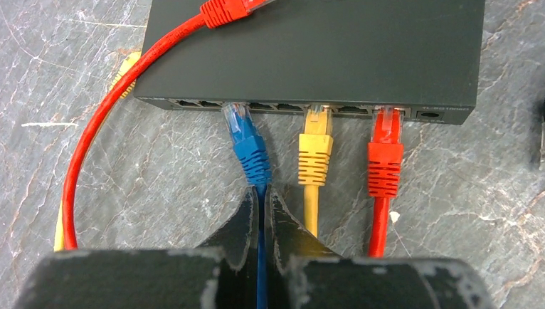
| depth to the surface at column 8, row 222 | 9.2 inches |
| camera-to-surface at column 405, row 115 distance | 5.0 inches |
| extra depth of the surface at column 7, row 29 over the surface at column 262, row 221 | 6.6 inches |
